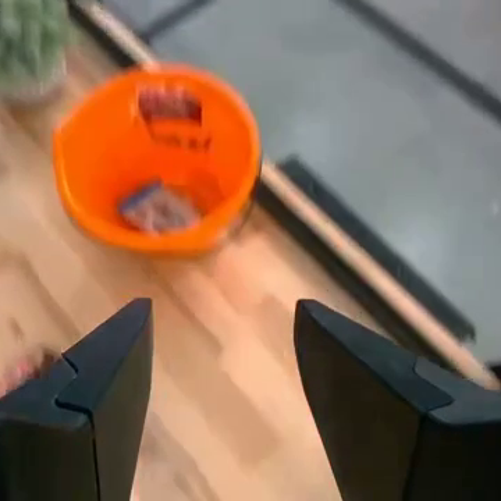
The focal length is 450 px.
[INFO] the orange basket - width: 166 mm
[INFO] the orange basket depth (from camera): 448 mm
